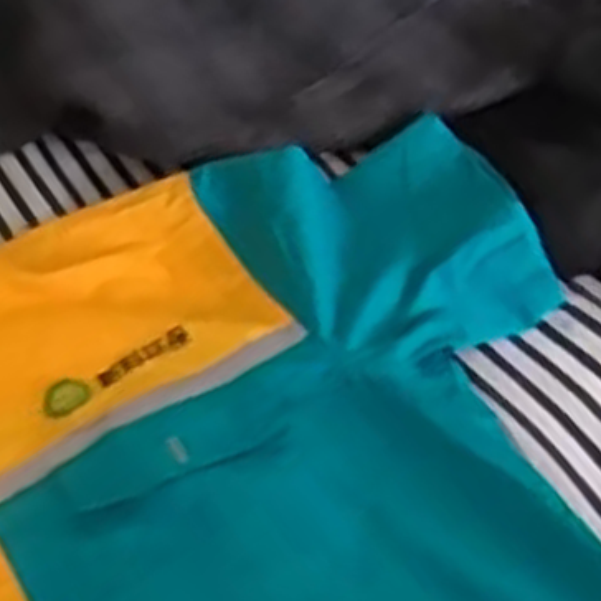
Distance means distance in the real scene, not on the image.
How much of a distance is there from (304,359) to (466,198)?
145 millimetres

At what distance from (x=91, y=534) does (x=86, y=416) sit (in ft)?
0.250

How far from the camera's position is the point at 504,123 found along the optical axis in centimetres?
77.2

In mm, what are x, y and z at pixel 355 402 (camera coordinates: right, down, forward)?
(30, 55, 681)

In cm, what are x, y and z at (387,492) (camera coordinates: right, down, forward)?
(4.4, 9.7, 64.4)

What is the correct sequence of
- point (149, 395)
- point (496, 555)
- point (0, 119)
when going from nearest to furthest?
1. point (496, 555)
2. point (149, 395)
3. point (0, 119)

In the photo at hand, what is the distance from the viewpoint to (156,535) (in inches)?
25.29

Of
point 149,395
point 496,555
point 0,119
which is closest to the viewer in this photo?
point 496,555

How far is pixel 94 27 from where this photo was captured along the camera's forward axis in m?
0.833

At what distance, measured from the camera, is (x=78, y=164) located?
866mm

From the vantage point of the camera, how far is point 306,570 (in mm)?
627

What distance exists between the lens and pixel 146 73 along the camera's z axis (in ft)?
2.732

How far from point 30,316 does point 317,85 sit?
254 mm

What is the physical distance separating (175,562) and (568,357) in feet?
0.841

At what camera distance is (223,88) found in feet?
2.795

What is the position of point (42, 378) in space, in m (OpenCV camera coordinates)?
(-0.155, 0.047, 0.737)

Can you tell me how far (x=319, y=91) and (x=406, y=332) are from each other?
0.207 m

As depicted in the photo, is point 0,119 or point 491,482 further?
point 0,119

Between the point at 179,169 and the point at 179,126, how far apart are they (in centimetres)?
3.1

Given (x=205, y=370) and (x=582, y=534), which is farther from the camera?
(x=205, y=370)

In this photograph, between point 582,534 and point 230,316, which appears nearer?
point 582,534

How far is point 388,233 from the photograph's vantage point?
751mm

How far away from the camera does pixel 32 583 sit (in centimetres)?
64.4
